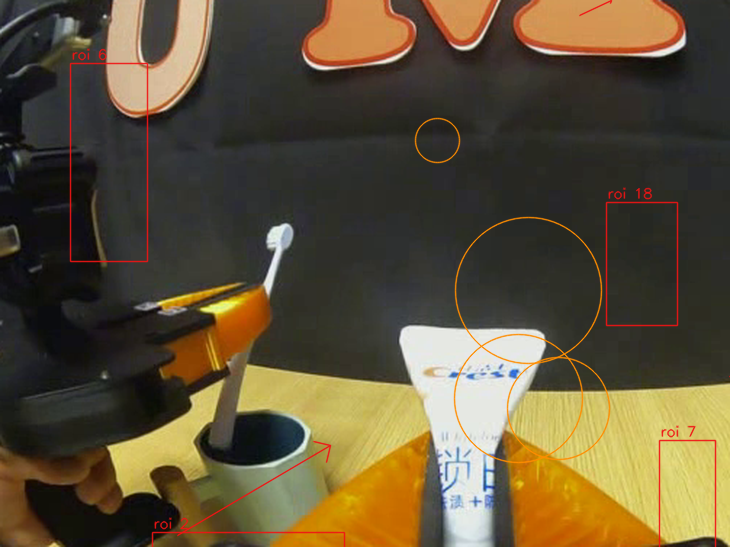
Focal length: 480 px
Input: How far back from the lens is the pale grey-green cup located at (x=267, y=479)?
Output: 22.7cm.
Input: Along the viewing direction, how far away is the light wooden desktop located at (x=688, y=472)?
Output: About 26.2cm.
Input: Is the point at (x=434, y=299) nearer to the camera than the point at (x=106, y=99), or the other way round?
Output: Looks like the point at (x=434, y=299).
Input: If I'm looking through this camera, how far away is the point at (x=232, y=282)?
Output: It's roughly 54.9cm from the lens.
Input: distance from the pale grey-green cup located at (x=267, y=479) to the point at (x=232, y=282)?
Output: ~35.6cm
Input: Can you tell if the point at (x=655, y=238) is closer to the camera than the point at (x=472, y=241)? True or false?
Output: true
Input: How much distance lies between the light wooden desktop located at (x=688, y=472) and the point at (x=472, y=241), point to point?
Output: About 29.8cm apart.
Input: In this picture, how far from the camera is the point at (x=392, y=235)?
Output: 44.7cm.
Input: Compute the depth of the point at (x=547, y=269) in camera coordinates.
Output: About 39.6cm.
